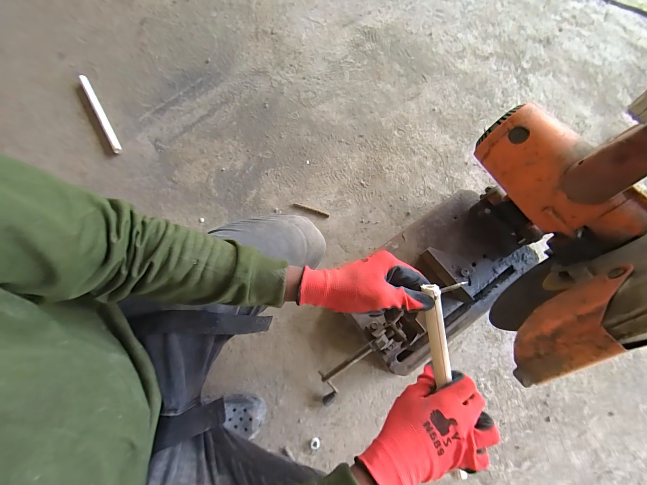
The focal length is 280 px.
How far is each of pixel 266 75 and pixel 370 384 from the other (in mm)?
966

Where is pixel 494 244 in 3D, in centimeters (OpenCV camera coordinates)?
(40.2, 0.5, 65.7)

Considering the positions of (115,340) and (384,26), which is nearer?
(115,340)

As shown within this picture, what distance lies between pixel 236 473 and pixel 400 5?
1326 mm

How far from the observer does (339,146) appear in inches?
33.02

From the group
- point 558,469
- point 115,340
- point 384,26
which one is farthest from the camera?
point 384,26

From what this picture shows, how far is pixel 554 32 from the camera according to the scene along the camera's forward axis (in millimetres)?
947

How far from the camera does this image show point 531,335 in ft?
1.012

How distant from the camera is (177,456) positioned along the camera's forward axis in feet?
1.149

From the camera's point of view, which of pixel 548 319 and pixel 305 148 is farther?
pixel 305 148

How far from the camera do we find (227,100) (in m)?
0.895

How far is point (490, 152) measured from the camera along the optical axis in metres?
0.418

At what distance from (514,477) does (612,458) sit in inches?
9.04

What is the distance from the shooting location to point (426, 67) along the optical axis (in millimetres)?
911

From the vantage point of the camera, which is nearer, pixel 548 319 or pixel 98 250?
pixel 98 250

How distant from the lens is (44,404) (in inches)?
7.99

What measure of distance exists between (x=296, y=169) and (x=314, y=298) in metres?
0.563

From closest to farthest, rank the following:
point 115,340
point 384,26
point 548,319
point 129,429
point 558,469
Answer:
point 129,429
point 548,319
point 115,340
point 558,469
point 384,26

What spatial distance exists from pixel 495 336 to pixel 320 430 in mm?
482

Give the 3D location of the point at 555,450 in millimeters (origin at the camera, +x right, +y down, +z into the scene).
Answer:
(523, 471, 631)

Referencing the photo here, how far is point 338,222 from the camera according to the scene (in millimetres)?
779

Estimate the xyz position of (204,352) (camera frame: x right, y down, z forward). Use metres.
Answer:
(-0.176, 0.162, 0.412)

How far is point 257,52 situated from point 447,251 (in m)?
0.885
